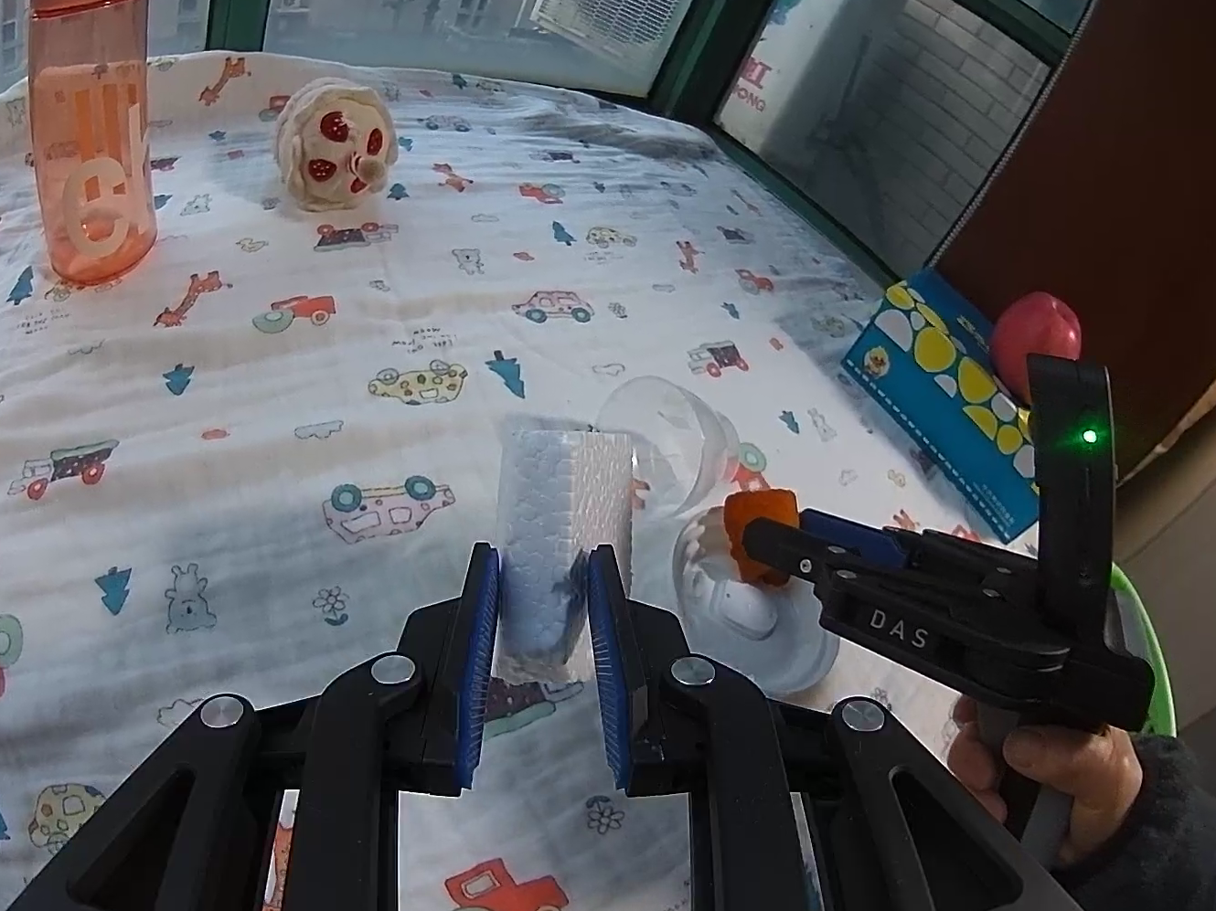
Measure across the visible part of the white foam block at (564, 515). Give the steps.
True size ≈ 5.9 cm
Opposite edges: (552, 681), (572, 425)
Size in pixels = √((572 - 552)² + (681 - 425)²) = 257 px
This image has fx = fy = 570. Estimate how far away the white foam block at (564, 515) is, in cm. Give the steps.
Depth = focal length · true size / size in pixels = 570 · 5.9 / 257 = 13.1 cm
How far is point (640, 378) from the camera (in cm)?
32.7
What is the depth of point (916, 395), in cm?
37.4
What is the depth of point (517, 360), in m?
0.303
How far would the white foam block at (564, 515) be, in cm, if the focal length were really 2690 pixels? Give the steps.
Depth = focal length · true size / size in pixels = 2690 · 5.9 / 257 = 61.8 cm
